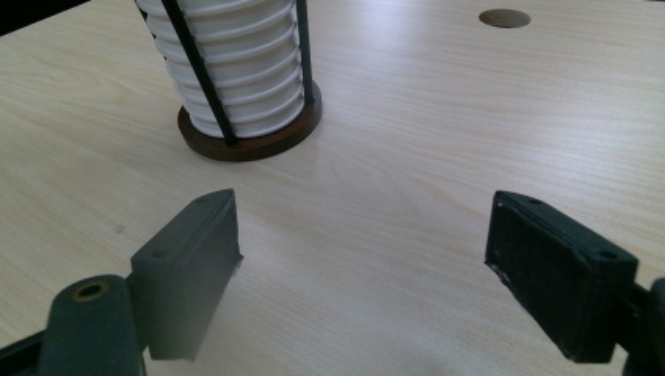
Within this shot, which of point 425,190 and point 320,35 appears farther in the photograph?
point 320,35

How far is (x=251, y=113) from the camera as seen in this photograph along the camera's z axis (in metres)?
0.21

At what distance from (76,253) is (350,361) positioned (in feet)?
0.53

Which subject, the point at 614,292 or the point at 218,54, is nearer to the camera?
the point at 614,292

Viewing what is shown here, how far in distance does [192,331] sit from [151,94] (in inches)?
11.26

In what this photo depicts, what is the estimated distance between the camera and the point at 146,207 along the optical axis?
0.21 m

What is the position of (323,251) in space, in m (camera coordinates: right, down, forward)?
(-0.004, 0.033, 0.178)

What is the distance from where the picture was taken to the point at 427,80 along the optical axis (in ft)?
0.91

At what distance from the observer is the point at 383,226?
0.609 feet

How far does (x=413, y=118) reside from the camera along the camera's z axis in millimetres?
247

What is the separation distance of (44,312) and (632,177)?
0.32 metres

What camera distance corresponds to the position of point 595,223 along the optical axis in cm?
17.7

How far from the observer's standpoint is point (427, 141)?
229 millimetres

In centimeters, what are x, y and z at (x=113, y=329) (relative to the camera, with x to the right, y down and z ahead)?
(-3.2, 2.1, 5.0)

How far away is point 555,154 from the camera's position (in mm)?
212

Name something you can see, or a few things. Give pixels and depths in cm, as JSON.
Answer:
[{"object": "ribbed cup rims", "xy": [237, 71], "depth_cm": 19.3}]

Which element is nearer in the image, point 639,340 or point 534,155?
point 639,340

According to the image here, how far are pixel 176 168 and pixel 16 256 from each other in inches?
3.83
